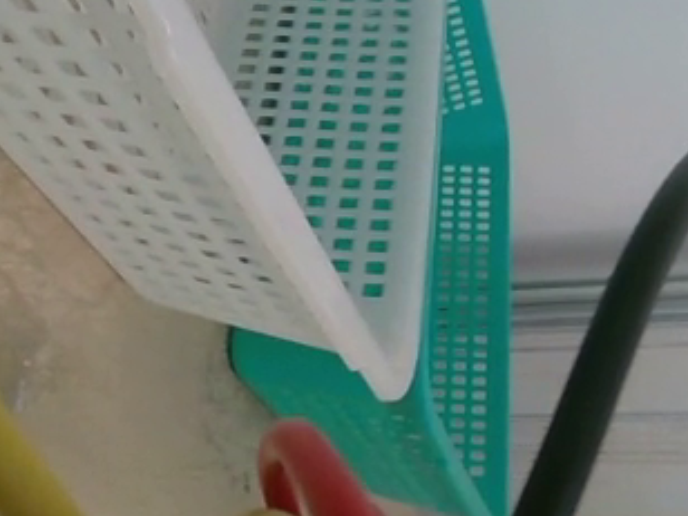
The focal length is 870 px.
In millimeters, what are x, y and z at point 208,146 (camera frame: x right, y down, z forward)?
(-29, -24, 184)

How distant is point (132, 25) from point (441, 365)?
1.539 feet

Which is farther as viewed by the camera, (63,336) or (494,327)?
(494,327)

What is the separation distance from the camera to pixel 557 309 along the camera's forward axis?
0.915 meters

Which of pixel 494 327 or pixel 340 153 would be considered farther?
pixel 494 327

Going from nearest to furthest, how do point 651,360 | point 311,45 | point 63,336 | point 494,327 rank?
point 63,336
point 311,45
point 494,327
point 651,360

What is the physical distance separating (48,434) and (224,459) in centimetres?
13.6

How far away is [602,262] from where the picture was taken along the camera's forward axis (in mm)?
927

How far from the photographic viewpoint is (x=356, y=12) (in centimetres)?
42.7

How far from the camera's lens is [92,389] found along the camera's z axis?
312mm

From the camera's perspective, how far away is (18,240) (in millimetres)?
277

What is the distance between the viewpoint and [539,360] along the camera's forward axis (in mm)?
900

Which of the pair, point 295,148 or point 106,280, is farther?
point 295,148

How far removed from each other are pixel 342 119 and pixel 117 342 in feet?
0.464

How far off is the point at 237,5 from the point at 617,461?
0.593m

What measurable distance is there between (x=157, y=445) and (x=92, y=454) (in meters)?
0.047

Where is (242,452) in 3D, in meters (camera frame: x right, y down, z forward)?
(-0.050, 0.096, 0.429)

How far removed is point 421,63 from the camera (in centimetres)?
40.7

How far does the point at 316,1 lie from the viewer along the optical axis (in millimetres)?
432

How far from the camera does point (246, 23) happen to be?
425 millimetres

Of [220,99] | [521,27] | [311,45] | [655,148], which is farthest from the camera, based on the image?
[655,148]

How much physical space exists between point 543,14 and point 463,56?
93mm

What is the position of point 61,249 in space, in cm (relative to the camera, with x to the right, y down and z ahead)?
(-9.8, -0.3, 29.9)
